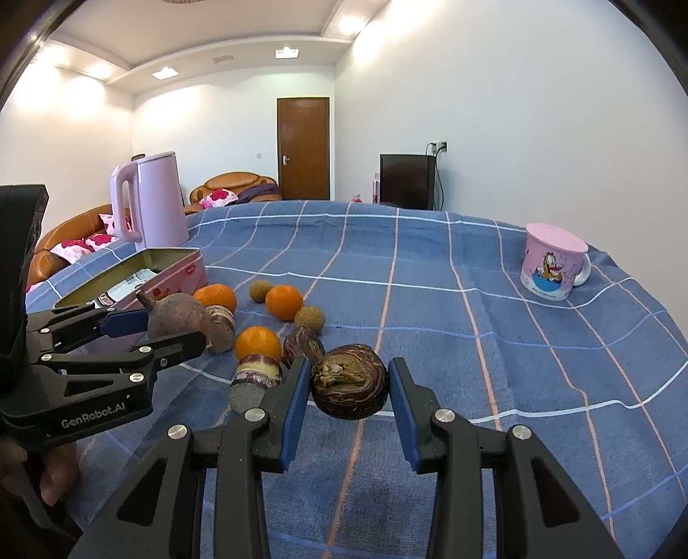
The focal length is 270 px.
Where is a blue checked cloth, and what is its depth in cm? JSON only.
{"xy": [426, 288], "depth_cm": 30.3}
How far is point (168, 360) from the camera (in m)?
0.12
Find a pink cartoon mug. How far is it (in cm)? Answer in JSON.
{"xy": [557, 261], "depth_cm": 25.6}
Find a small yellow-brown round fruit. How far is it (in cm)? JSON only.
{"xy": [309, 317], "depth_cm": 22.1}
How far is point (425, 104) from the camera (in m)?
1.48
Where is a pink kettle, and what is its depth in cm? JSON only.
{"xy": [158, 220], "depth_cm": 43.0}
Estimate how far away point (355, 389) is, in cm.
10.4
